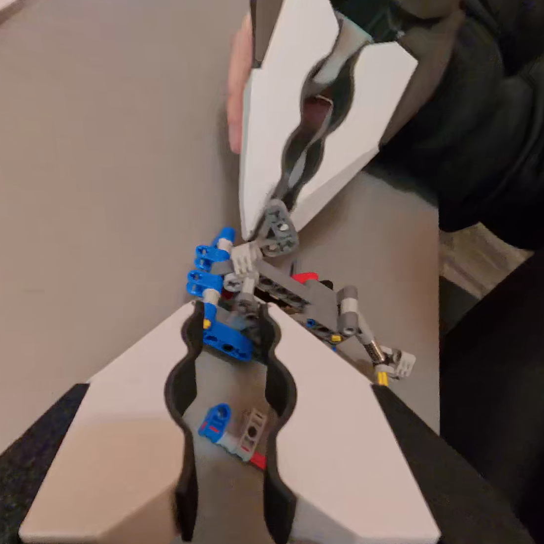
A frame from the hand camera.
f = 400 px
[request] Does point column 387, row 455 appear closer to the camera than point column 214, row 540 in this picture?
(1) No (2) Yes
[reply] 2
[request] For this image, determine the depth of point column 373, row 93.
(1) 7.9 cm (2) 12.4 cm (3) 19.2 cm (4) 29.9 cm
[reply] 3
[request] Who's farther from the camera here, point column 317, row 123 or point column 55, row 155?
(1) point column 55, row 155 (2) point column 317, row 123
[reply] 2
